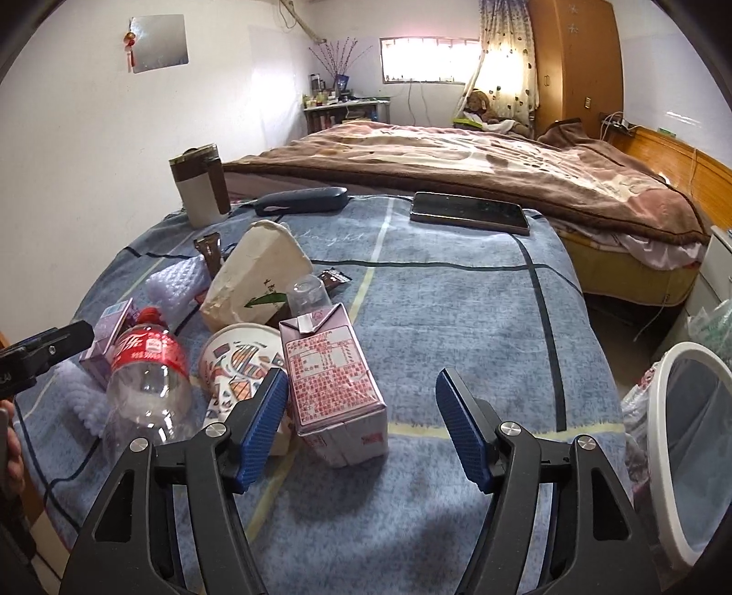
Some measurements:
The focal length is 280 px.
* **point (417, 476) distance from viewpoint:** 12.1cm.
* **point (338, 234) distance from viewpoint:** 32.3cm.
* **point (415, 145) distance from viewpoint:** 108.0cm.
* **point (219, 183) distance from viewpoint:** 35.7cm.
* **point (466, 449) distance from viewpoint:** 7.9cm.
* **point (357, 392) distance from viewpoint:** 11.0cm.
